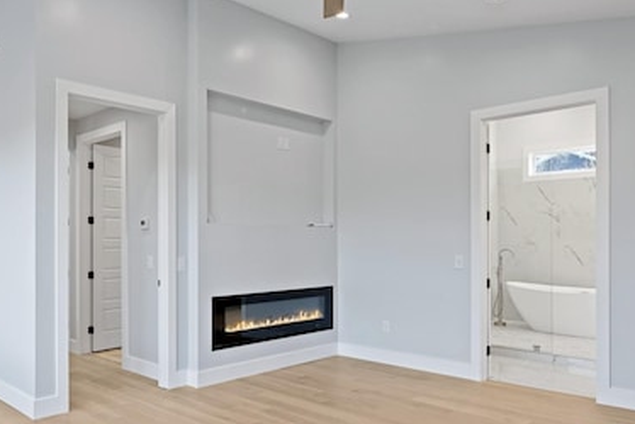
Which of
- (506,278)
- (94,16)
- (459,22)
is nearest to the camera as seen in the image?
(94,16)

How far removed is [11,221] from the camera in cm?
399

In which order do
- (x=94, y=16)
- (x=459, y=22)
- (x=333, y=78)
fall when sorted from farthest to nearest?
(x=333, y=78) > (x=459, y=22) > (x=94, y=16)

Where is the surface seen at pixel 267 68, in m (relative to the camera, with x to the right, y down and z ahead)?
(-0.50, -1.36, 5.47)

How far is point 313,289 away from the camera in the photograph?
5914 millimetres

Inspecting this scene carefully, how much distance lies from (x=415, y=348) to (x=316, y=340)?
39.6 inches

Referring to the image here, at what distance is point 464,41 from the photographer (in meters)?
5.51

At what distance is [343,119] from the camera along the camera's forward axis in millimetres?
6247

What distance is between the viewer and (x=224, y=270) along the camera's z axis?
5.05 metres

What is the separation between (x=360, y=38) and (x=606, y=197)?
2.75m

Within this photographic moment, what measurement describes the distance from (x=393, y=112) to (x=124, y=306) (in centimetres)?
330

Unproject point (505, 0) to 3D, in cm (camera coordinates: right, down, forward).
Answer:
(140, -159, 461)

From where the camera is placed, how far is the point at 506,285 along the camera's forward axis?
768 cm

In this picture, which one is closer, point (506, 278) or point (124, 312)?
point (124, 312)

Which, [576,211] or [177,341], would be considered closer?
[177,341]

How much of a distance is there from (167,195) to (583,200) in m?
5.69

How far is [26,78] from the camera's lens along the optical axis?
3901mm

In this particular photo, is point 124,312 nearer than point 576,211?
Yes

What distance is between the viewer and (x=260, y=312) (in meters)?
5.40

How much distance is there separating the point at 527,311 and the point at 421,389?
3292 millimetres

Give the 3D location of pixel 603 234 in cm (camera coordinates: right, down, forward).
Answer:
(219, 19, 468)

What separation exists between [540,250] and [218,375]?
192 inches

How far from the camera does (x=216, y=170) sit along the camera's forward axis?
16.6ft
